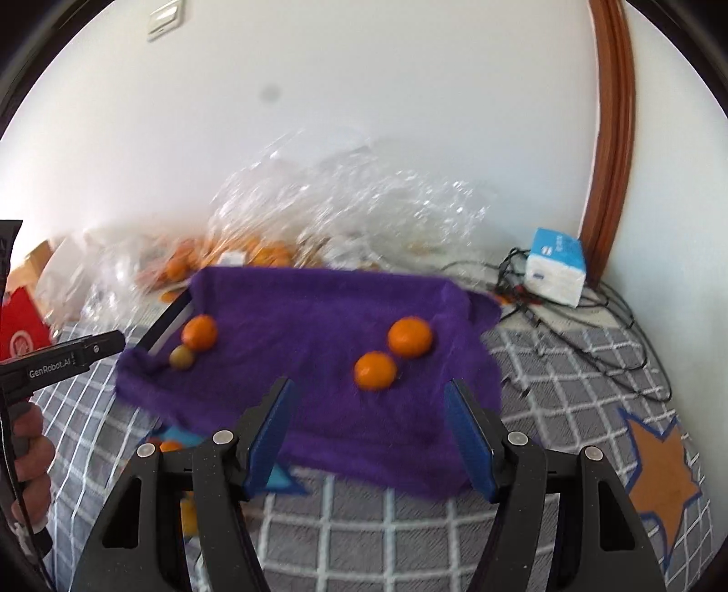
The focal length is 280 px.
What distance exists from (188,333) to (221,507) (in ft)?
0.853

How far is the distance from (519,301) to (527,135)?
0.285 m

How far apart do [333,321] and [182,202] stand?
1.325 feet

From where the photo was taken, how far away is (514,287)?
336 mm

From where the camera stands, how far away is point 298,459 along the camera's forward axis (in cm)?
17.3

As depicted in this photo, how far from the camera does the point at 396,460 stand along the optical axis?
0.508 feet

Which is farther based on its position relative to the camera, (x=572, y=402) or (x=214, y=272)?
(x=214, y=272)

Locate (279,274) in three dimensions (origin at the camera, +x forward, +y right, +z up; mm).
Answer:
(331, -110, 44)

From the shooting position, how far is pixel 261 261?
0.370 metres

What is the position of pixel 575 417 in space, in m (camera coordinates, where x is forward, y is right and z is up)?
(0.190, 0.187, -0.097)

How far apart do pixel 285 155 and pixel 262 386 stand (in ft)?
1.141

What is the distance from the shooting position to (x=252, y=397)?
0.225 metres

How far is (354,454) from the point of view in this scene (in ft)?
0.523

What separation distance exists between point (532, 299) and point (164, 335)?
46.9cm

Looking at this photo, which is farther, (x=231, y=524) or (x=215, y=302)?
(x=215, y=302)

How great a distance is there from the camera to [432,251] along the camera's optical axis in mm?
388

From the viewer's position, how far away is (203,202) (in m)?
0.422

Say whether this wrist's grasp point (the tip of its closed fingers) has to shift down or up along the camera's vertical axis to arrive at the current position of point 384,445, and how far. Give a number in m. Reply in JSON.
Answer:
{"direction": "down", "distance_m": 0.064}

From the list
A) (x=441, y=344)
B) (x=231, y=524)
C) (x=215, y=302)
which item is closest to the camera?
(x=231, y=524)

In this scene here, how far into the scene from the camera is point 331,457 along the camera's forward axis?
0.163 meters

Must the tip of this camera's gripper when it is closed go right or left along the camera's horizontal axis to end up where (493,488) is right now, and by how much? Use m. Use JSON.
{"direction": "right", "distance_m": 0.032}

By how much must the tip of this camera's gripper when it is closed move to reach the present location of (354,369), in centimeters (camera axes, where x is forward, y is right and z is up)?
(11.9, -1.5, -1.6)

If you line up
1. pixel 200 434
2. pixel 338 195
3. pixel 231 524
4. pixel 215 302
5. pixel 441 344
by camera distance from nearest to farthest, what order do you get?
1. pixel 231 524
2. pixel 200 434
3. pixel 441 344
4. pixel 215 302
5. pixel 338 195

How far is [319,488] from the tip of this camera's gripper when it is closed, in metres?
0.105

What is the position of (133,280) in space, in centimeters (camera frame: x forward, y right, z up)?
(31.4, -36.2, 4.6)

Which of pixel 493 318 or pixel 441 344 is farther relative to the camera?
pixel 493 318

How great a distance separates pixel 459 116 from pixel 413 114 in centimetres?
7.2
